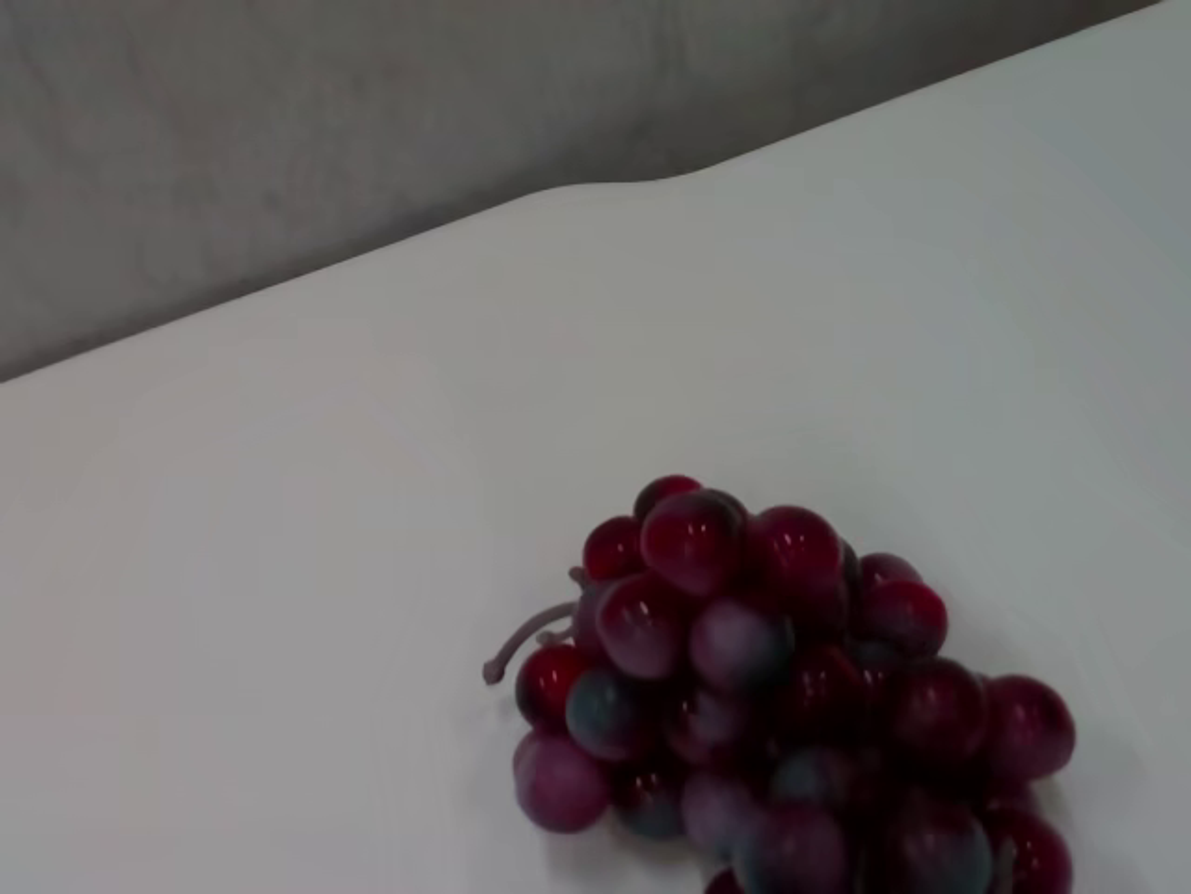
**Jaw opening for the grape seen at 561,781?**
17 millimeters

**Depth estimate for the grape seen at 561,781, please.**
193 millimeters

